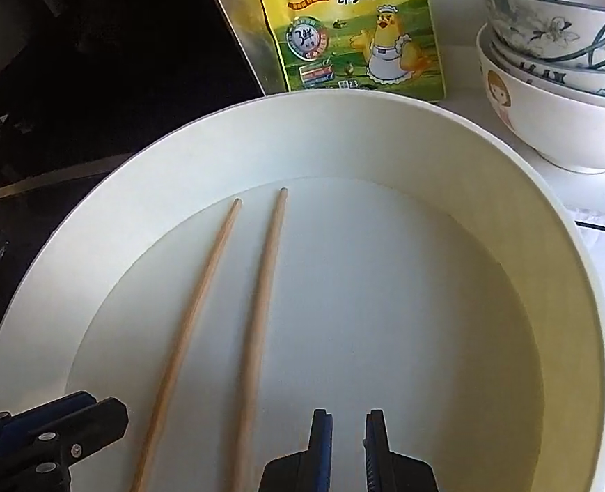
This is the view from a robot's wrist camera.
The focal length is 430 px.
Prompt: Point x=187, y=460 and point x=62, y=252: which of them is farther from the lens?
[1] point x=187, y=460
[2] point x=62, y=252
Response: [2] point x=62, y=252

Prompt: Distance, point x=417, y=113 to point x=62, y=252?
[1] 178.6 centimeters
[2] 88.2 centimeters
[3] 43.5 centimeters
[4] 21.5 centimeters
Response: [4] 21.5 centimeters

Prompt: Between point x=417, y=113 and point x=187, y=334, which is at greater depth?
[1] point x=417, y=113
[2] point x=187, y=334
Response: [2] point x=187, y=334

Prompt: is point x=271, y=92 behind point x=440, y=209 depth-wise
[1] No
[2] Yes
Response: [2] Yes

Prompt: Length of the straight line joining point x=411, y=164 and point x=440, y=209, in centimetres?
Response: 2.8 centimeters

